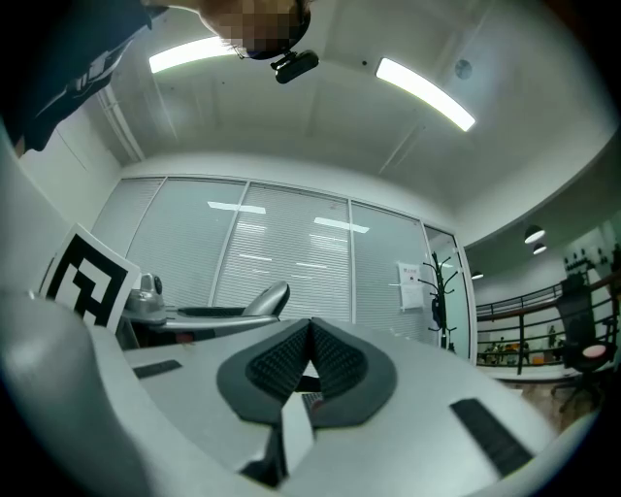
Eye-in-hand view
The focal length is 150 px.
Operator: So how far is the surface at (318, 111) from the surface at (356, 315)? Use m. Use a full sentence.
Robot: distance from the surface at (318, 111) to the surface at (356, 315) is roughly 2.38 m
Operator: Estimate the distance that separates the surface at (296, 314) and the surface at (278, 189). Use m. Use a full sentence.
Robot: distance from the surface at (296, 314) to the surface at (278, 189) is roughly 1.21 m
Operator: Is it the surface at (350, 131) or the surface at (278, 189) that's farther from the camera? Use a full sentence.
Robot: Looking at the surface at (350, 131) and the surface at (278, 189), the one further back is the surface at (350, 131).
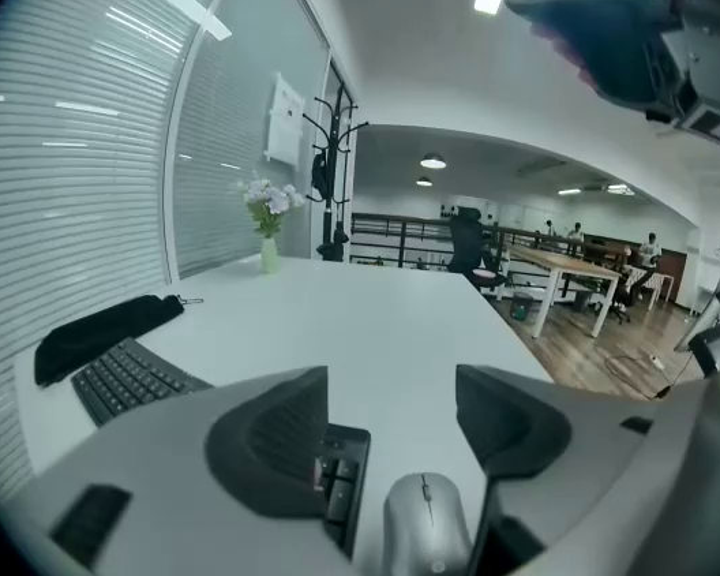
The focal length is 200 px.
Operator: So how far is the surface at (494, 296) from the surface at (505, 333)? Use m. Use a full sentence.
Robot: distance from the surface at (494, 296) to the surface at (505, 333) is roughly 2.58 m
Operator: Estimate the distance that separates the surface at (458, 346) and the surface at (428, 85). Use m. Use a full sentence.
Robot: distance from the surface at (458, 346) to the surface at (428, 85) is roughly 2.95 m
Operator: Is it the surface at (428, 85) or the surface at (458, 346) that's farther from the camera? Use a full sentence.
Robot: Looking at the surface at (428, 85) and the surface at (458, 346), the one further back is the surface at (428, 85).
